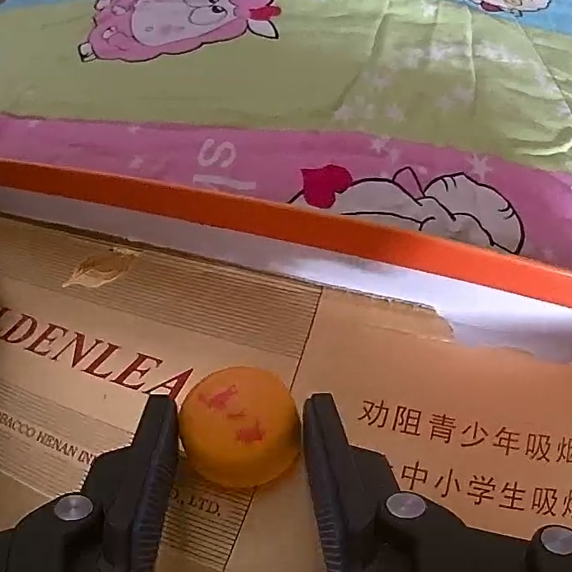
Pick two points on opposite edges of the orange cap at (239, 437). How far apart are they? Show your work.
Real span ≈ 3.1 cm
Endpoints: (238, 366), (241, 491)
Span in pixels = sqrt((241 - 238)^2 + (491 - 366)^2) = 125 px
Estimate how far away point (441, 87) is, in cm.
20.1
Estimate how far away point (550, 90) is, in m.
0.20
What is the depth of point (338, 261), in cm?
13.7
